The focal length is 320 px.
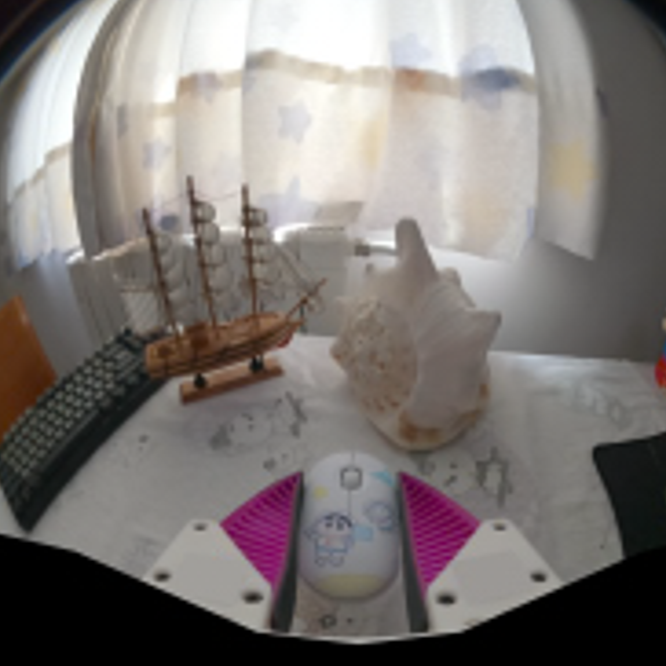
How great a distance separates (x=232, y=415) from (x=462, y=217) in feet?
1.45

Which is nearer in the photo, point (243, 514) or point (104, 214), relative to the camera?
point (243, 514)

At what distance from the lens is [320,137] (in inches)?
20.06

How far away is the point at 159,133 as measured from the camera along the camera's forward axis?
547 millimetres

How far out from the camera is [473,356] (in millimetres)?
253

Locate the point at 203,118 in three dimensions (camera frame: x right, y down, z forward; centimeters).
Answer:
(-25.5, -40.9, 46.4)

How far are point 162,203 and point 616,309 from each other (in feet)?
3.69

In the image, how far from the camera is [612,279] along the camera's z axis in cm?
51.3

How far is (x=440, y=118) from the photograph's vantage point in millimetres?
392

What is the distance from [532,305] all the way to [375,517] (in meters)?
0.68

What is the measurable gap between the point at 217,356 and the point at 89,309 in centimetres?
74.5

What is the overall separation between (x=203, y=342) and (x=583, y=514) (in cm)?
42.7

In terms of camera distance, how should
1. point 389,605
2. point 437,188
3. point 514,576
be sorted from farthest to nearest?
point 437,188, point 389,605, point 514,576

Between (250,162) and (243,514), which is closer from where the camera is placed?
(243,514)

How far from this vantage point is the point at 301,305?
378 mm

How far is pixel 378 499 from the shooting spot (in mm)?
121

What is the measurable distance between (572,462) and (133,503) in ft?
1.46

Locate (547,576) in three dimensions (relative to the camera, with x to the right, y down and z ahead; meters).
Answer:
(0.058, 0.067, 0.053)

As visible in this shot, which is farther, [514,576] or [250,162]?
[250,162]

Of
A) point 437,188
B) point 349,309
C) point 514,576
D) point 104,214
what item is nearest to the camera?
point 514,576

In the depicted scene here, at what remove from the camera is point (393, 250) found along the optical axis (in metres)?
0.57

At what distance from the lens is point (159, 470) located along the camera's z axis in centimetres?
26.2

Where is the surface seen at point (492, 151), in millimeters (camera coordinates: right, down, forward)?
(227, -275, 375)
